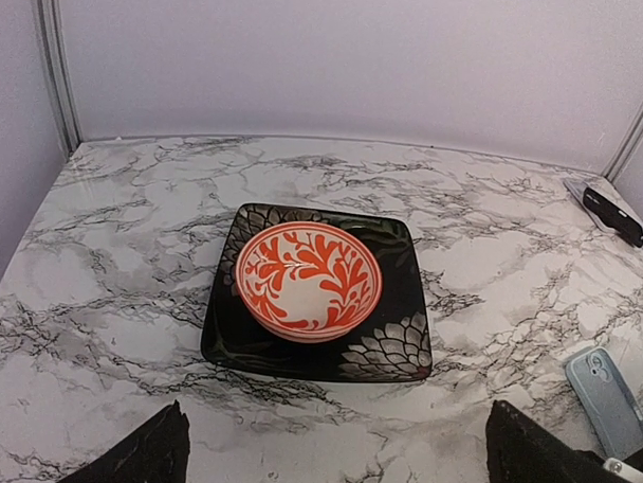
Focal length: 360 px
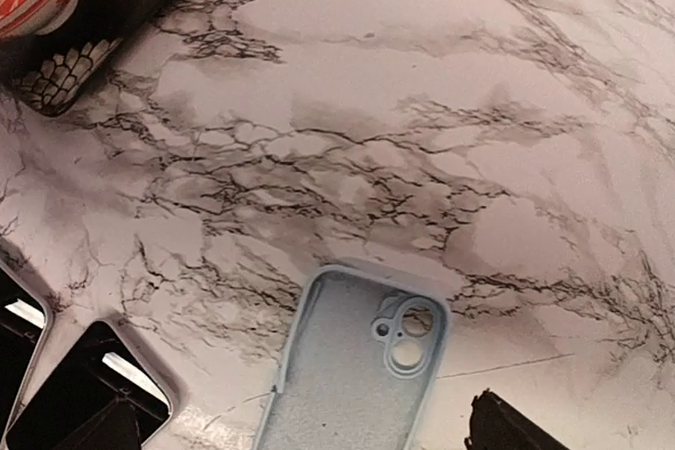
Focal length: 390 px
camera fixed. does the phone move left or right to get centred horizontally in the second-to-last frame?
Left
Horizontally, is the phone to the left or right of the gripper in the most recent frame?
Left
